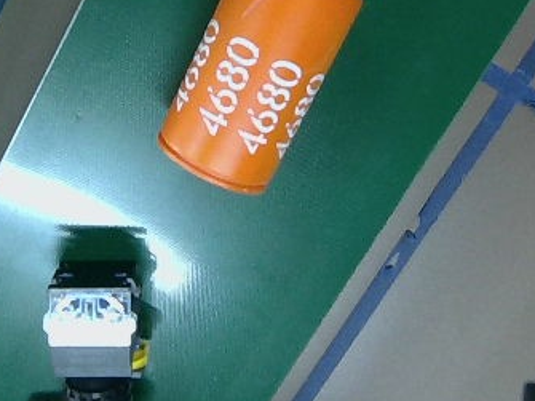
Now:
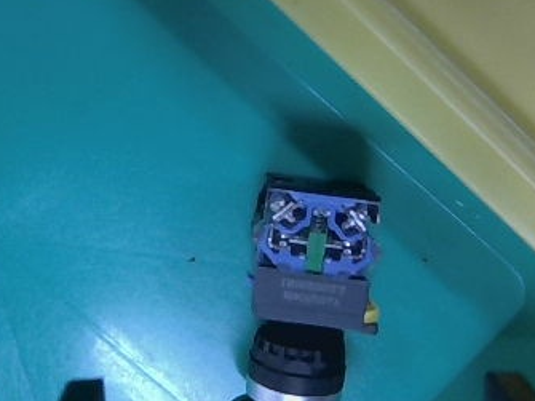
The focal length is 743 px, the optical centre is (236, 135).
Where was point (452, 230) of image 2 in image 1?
out of view
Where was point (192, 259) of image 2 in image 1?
out of view
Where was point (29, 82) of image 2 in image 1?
out of view
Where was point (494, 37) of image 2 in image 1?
out of view
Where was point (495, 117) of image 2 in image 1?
out of view
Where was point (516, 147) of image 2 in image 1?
out of view
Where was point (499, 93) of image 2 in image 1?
out of view
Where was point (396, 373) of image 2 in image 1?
out of view
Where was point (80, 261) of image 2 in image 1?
out of view
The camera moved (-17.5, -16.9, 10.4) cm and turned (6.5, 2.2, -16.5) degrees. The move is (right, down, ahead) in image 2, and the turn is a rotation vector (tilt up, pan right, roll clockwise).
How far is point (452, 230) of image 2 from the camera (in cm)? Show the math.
Same point in image 1: out of view, so can't triangulate
Estimated depth ≈ 23.3 cm
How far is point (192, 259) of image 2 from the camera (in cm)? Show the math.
Same point in image 1: out of view, so can't triangulate
Estimated depth ≈ 23.7 cm
